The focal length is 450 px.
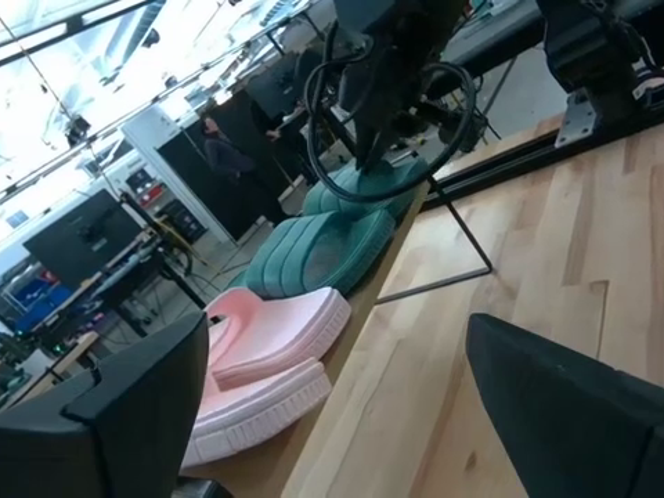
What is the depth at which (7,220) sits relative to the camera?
12.766 ft

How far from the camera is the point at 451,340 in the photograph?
50.5 cm

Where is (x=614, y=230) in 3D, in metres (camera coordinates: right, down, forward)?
(0.292, -0.019, 0.484)

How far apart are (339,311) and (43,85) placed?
4738mm

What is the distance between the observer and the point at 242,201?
4.428 meters

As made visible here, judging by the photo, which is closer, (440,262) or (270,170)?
(440,262)

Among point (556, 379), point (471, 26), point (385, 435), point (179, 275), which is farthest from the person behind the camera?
point (179, 275)

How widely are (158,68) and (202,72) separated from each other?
0.457m

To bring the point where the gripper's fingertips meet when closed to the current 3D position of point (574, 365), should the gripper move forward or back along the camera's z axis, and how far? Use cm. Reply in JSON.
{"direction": "back", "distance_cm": 3.0}

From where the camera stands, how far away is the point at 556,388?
78 mm

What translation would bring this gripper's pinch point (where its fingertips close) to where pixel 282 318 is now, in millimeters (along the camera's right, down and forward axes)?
(-41, 35, 241)

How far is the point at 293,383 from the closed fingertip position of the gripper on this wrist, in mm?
163

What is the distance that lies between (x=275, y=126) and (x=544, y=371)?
4140 mm

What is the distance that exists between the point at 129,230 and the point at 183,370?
3.308 meters

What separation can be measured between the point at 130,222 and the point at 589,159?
303.6 centimetres

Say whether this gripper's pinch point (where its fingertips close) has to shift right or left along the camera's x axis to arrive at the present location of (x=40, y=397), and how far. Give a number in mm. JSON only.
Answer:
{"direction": "left", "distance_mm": 44}

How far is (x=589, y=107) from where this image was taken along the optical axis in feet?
2.214

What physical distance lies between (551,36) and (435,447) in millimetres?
502

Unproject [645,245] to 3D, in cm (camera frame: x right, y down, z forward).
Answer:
(29.4, -0.3, 44.1)

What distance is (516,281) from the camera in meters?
0.516

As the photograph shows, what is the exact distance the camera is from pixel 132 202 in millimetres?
3079

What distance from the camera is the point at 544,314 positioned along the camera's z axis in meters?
0.451

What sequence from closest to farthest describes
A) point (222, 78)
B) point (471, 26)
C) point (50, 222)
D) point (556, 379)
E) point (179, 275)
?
point (556, 379), point (471, 26), point (50, 222), point (179, 275), point (222, 78)

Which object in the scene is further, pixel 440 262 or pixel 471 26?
pixel 471 26

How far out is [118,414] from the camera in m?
0.062

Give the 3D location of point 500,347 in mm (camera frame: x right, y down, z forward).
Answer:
(34, 20, 94)

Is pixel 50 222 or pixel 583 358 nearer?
pixel 583 358
